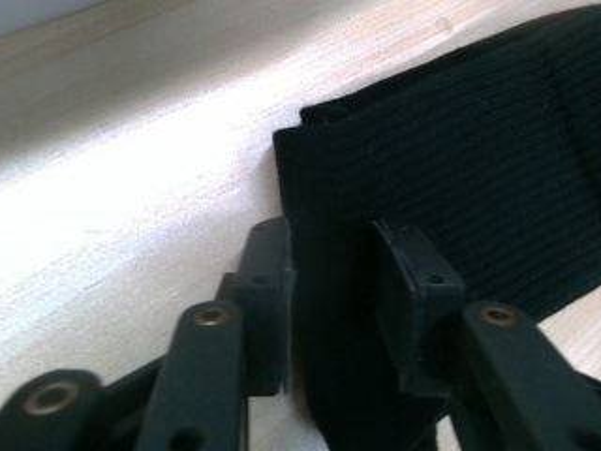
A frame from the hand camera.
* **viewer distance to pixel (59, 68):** 4.0 inches.
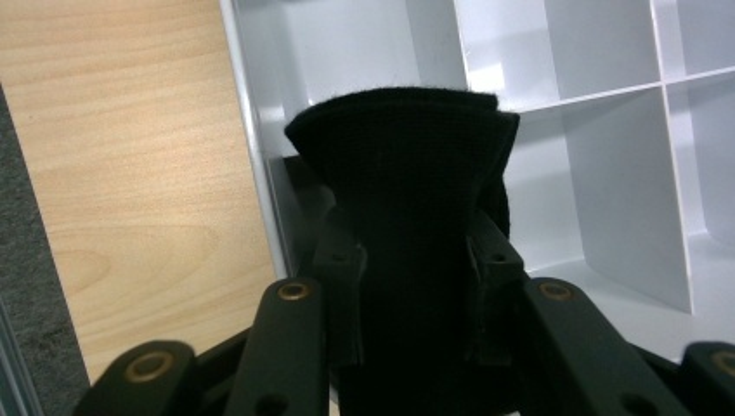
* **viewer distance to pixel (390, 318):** 3.4 inches.
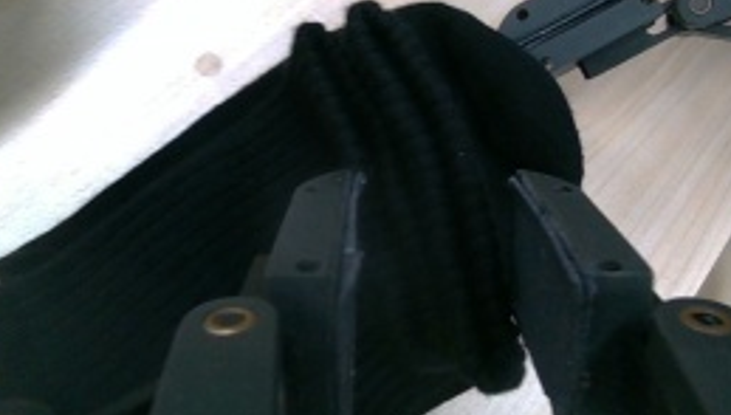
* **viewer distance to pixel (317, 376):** 2.8 inches.
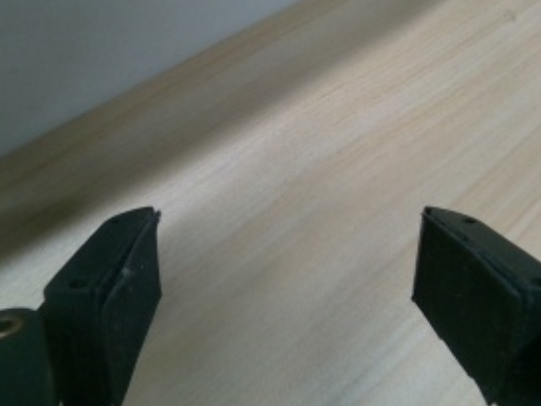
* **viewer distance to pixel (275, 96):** 5.7 inches.
